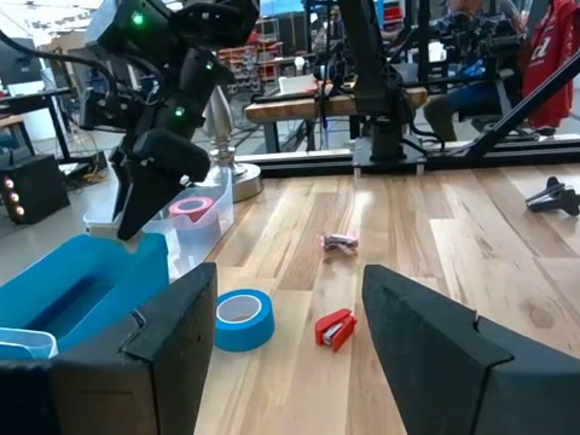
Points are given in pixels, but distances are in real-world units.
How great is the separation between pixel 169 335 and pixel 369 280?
0.056 m

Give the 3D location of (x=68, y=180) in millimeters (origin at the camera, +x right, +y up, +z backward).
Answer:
(-2407, 401, -4044)

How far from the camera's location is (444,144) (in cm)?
77.4

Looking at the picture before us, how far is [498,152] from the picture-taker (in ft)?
2.411

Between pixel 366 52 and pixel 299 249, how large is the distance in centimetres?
33.6

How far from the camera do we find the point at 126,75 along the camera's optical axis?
14.38 inches

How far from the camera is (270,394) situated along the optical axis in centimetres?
30.6

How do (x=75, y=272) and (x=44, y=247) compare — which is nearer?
(x=75, y=272)

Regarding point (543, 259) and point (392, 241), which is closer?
point (543, 259)

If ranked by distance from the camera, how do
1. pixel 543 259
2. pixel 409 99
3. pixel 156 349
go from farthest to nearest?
pixel 409 99, pixel 543 259, pixel 156 349

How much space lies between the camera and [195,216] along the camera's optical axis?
53.5 cm

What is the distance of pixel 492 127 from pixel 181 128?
57.2cm

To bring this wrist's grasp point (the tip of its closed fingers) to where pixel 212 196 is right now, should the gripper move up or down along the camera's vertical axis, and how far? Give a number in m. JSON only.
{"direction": "up", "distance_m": 0.056}

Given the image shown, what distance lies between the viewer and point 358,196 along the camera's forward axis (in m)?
0.665

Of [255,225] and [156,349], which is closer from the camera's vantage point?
[156,349]

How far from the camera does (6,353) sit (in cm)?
27.3

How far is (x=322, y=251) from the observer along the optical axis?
0.505 m

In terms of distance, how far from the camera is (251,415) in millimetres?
289

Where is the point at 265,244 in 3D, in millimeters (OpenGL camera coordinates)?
(-35, -37, -540)

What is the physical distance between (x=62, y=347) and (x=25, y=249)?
307.0 cm

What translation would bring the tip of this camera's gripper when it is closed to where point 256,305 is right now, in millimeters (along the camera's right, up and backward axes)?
(-33, -64, -264)

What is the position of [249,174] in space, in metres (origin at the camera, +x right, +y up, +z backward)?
(-0.077, 0.080, -0.726)

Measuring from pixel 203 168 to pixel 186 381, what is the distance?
0.291m

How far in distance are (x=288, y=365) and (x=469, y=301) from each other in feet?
0.613

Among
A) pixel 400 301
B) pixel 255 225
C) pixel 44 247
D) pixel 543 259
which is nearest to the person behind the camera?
pixel 400 301

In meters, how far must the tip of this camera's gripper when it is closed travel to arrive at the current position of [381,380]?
0.238

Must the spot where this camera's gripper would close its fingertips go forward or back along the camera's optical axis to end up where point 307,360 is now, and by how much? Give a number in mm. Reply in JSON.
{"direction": "forward", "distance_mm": 225}
